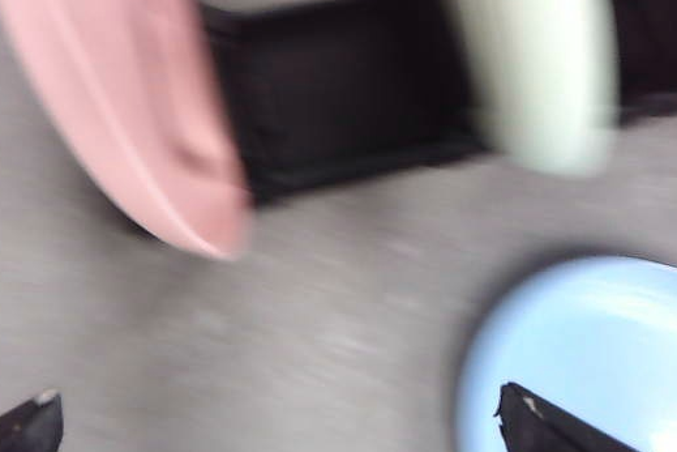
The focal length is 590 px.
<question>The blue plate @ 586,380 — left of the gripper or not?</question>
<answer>No</answer>
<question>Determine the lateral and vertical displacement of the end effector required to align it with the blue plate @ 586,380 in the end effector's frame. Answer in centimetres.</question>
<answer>Right 17.1 centimetres and down 11.0 centimetres</answer>
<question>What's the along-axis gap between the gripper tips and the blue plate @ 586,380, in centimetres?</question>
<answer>Around 18.8 centimetres</answer>
